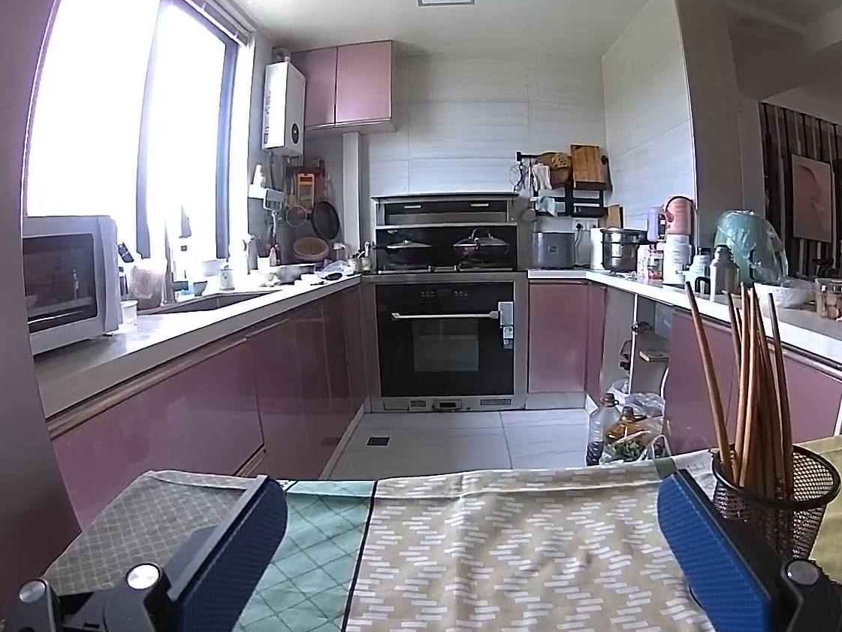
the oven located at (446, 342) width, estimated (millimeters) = 865
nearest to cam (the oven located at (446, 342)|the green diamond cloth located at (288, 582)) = green diamond cloth
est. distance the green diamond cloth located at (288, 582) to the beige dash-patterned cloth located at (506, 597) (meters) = 0.153
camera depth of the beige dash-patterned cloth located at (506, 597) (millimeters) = 276
